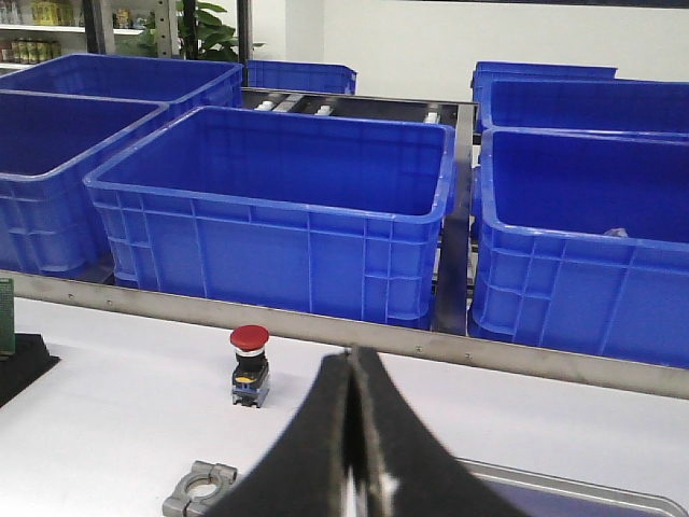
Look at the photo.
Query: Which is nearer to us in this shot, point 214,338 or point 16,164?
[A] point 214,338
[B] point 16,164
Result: [A] point 214,338
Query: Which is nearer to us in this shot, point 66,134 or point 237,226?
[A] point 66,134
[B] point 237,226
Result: [B] point 237,226
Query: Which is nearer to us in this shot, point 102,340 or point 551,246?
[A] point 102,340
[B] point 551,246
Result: [B] point 551,246
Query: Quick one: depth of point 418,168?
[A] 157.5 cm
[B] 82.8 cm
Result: [B] 82.8 cm
